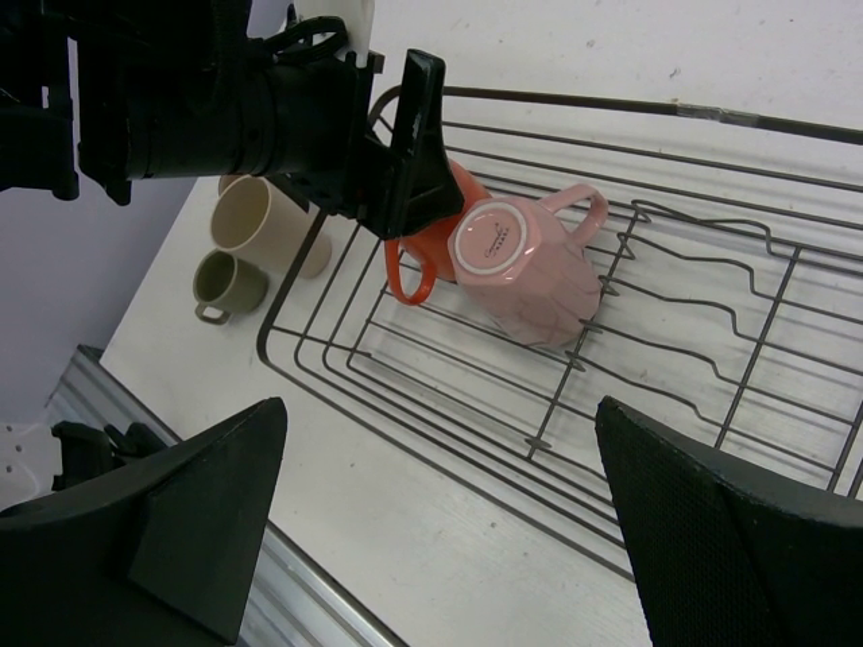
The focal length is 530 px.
Which side of the handle at <564, 198> is its near side to the gripper, left or right, as the camera sees it?

Left.

To swap the orange cup at <426, 245> and the handle at <564, 198>, which way should someone at the camera slide the handle at <564, 198>, right or left?

Left.

